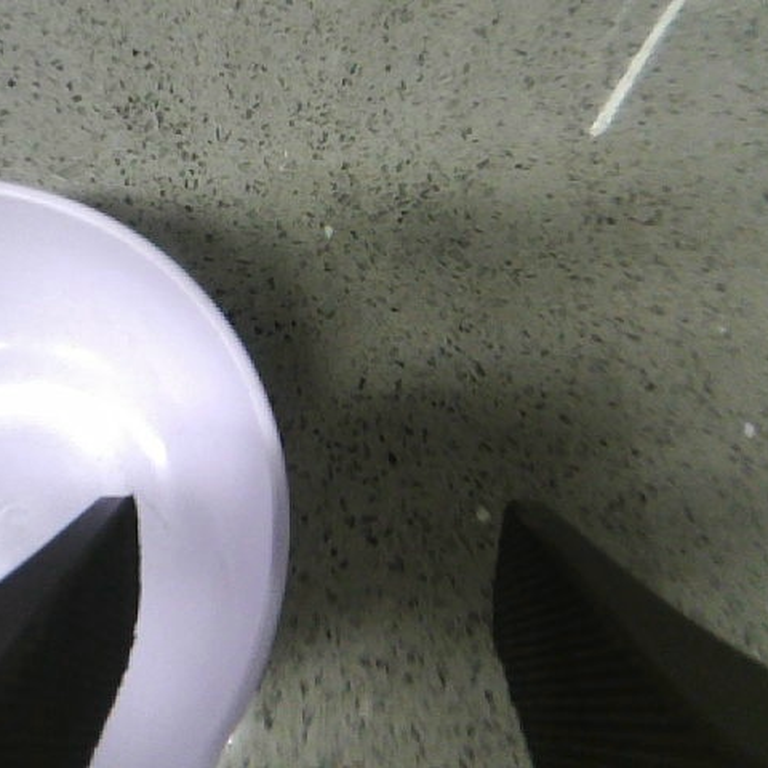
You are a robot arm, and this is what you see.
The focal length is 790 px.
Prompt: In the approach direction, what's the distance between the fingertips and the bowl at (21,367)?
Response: 0.080m in the pointing direction.

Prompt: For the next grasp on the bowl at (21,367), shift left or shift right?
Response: My answer: left.

